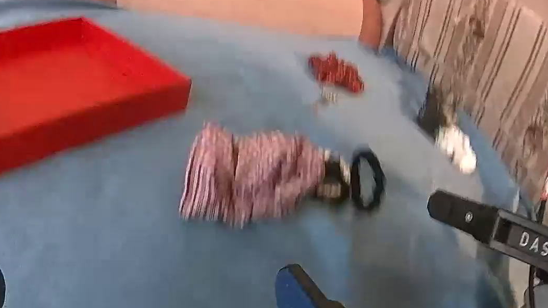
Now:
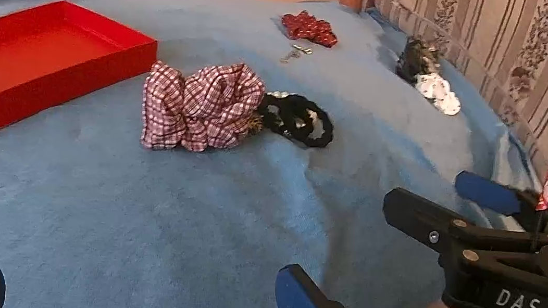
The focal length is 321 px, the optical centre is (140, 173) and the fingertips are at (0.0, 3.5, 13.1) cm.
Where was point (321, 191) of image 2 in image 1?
[356, 270]
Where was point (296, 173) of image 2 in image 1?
[334, 249]
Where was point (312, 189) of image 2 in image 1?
[348, 268]
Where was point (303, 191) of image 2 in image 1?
[340, 270]
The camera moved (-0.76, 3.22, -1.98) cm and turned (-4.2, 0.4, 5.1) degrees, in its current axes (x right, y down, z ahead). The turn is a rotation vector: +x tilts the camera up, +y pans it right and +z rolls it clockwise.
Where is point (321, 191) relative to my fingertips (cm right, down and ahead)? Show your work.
Same point in image 1: (356, 270)
Lens distortion: too large to triangulate
Estimated depth ~ 20.9 cm
Right of the camera ~ 13.3 cm
Down from the camera ~ 1.3 cm
From the fingertips = (right, down, depth) - fingertips = (13.3, 1.3, 20.9) - (0.0, 3.5, 13.1) = (13.3, -2.2, 7.8) cm
Is that point where the fingertips would close? no
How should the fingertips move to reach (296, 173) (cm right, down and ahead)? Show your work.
Same point in image 1: (334, 249)
Lens distortion: too large to triangulate
Estimated depth ~ 22.4 cm
Right of the camera ~ 11.9 cm
Down from the camera ~ 0.0 cm
From the fingertips = (right, down, depth) - fingertips = (11.9, 0.0, 22.4) - (0.0, 3.5, 13.1) = (11.9, -3.5, 9.3) cm
Is that point where the fingertips would close? no
